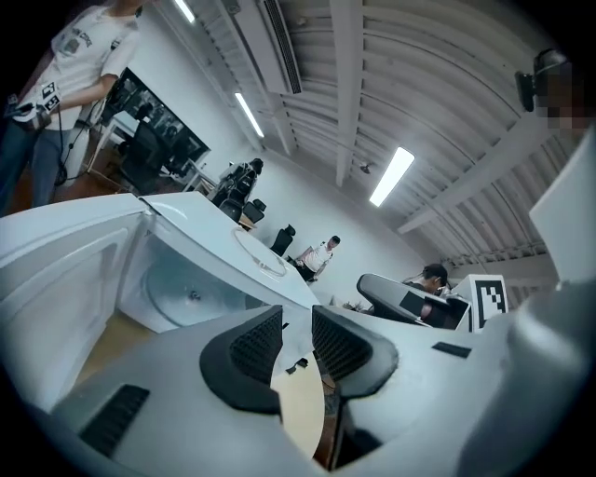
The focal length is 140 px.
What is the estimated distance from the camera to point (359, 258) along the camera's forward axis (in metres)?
2.795

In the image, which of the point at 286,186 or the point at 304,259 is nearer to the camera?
the point at 304,259

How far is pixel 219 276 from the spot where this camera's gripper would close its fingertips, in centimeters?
16.3

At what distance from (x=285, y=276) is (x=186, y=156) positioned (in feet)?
14.206

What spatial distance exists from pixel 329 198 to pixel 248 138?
2880 millimetres

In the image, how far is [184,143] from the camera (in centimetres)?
251.8

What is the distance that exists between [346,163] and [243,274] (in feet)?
9.473

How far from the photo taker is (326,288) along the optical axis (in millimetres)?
2822

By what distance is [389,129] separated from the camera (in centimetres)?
140.4

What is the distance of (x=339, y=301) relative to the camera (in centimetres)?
254.6

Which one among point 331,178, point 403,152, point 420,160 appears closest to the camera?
point 403,152

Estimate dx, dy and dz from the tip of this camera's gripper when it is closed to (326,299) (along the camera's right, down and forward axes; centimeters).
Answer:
(57.8, 121.4, 267.1)

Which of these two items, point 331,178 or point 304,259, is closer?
point 304,259

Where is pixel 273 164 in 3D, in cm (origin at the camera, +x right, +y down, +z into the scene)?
(-69.4, -207.3, 361.5)

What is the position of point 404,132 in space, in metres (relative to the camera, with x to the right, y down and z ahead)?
(1.359, -1.362, 1.287)

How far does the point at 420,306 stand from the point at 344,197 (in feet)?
10.660

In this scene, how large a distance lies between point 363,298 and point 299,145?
4009 mm

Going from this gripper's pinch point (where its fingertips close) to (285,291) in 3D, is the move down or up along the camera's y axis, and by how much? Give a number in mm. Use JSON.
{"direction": "down", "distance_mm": 56}

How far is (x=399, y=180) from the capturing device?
1359 mm

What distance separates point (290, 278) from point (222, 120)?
4.514 meters

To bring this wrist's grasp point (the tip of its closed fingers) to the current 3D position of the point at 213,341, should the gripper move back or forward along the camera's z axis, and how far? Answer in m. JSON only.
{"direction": "back", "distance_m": 0.056}

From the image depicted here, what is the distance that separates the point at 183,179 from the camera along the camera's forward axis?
9.956 feet

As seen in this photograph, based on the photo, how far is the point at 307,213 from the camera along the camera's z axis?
3.176 m

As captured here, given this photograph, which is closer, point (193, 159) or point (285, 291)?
point (285, 291)

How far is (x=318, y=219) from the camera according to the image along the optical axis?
3.108 metres

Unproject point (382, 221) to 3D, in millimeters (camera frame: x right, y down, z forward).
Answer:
(1840, -389, 2815)

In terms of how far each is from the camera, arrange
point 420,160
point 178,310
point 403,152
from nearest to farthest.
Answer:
point 178,310 → point 403,152 → point 420,160
